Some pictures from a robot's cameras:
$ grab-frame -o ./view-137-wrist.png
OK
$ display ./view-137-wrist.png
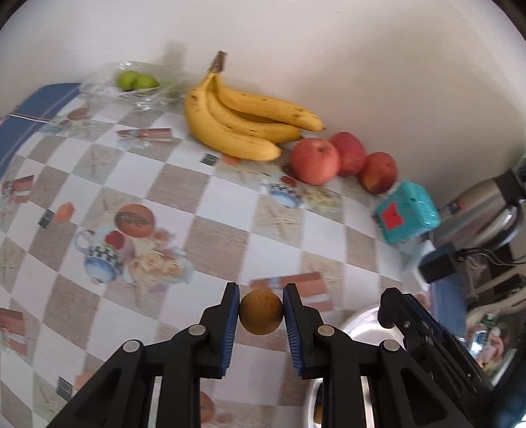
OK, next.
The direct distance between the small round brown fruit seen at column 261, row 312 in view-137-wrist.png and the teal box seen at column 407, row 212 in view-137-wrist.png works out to eleven inches.
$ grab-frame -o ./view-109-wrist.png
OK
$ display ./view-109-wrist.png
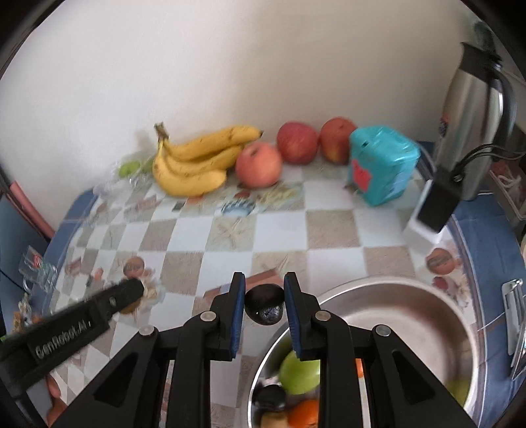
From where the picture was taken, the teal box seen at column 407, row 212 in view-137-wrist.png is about eleven inches away.
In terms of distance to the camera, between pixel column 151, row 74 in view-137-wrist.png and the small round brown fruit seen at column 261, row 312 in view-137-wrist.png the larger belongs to pixel column 151, row 74 in view-137-wrist.png.
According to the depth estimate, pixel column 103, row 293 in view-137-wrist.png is six inches from the camera.
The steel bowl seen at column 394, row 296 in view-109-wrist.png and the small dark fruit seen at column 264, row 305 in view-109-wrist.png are six inches apart.
